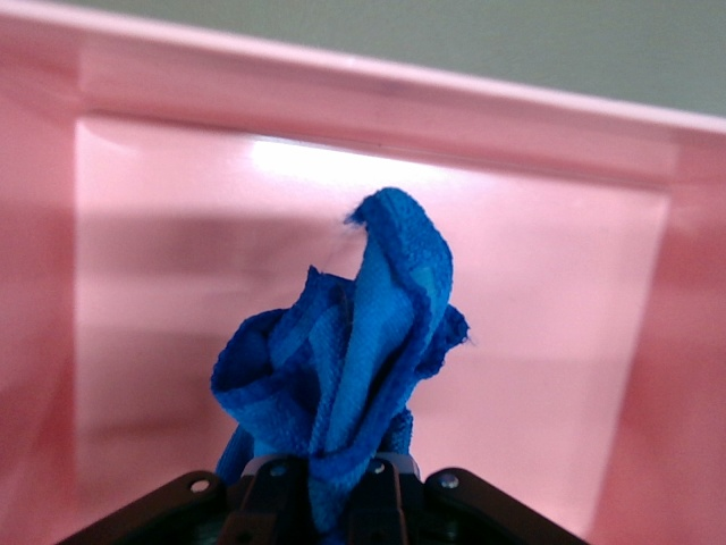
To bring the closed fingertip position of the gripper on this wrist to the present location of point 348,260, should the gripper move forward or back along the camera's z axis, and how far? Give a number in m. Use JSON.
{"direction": "forward", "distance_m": 0.056}

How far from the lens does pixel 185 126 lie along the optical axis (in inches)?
7.76

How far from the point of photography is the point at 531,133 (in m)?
0.15

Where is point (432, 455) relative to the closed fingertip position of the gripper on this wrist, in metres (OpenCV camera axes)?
(0.049, 0.043, 0.084)

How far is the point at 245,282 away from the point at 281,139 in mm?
70

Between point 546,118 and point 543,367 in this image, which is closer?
point 546,118

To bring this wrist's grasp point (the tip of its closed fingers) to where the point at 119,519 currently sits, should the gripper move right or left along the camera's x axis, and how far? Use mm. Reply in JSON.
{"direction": "left", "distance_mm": 44}

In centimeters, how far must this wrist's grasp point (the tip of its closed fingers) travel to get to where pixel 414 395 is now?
8.4

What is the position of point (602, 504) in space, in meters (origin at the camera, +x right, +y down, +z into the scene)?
(0.141, 0.137, 0.259)

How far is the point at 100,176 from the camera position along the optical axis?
19.8 cm

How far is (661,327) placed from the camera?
0.23m

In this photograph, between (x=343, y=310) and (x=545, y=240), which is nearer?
(x=343, y=310)

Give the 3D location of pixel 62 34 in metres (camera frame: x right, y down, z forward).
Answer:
(-0.070, -0.055, 0.100)

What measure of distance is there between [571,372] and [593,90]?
0.495 feet

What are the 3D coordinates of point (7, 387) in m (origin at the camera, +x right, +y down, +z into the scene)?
(-0.143, 0.045, 0.174)

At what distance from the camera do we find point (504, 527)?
9.2cm

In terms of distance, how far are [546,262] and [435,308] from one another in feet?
0.47

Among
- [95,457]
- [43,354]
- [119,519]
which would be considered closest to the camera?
[119,519]

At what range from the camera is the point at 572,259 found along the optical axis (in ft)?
0.77

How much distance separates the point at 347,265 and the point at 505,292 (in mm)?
85

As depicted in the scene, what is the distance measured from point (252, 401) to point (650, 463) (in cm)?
22.3

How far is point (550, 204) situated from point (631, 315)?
0.08 metres

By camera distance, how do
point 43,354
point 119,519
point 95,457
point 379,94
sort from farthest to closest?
1. point 95,457
2. point 43,354
3. point 379,94
4. point 119,519

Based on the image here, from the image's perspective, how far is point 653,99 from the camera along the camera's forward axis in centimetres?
22.3

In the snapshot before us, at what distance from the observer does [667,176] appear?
20.5cm

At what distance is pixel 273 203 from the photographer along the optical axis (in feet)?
0.69

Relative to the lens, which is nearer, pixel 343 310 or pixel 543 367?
pixel 343 310
